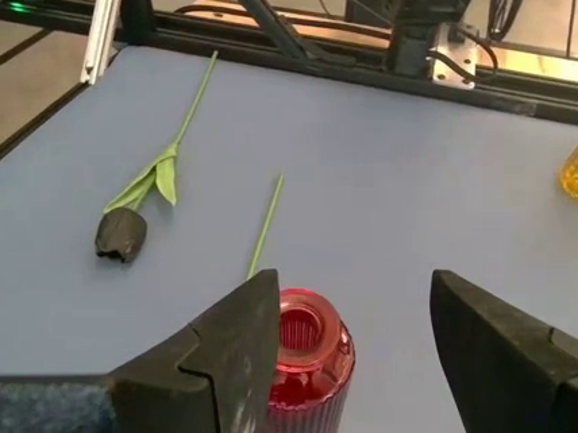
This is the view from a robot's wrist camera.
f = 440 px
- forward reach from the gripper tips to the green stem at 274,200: 28 cm.
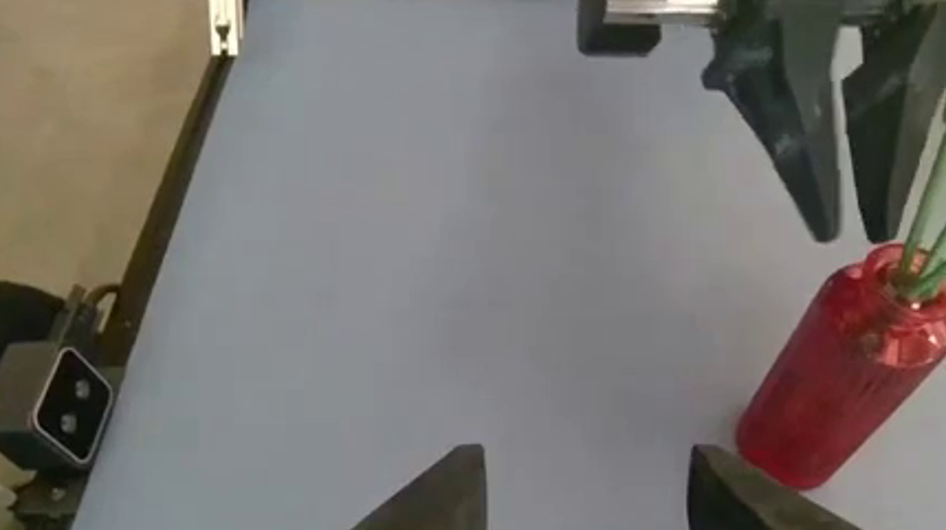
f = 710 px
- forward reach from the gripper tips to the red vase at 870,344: 15 cm.
